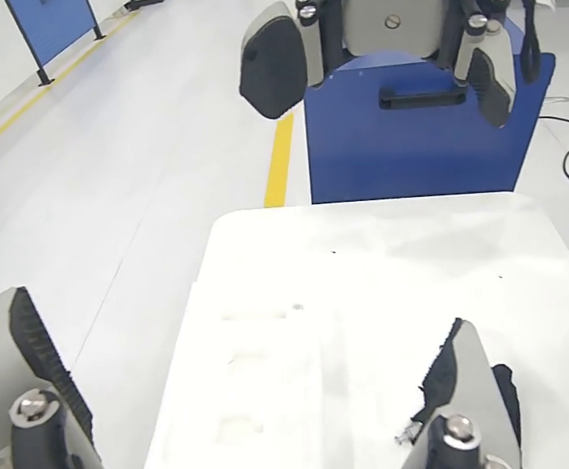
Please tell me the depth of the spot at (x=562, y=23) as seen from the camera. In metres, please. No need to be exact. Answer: 3.17
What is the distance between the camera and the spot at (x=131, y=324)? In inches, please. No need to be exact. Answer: 54
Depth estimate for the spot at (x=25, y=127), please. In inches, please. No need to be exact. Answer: 123
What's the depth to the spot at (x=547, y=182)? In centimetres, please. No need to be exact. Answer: 176
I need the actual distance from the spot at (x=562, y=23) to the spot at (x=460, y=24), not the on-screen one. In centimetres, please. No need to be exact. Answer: 383
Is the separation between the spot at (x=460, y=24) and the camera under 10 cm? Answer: No.
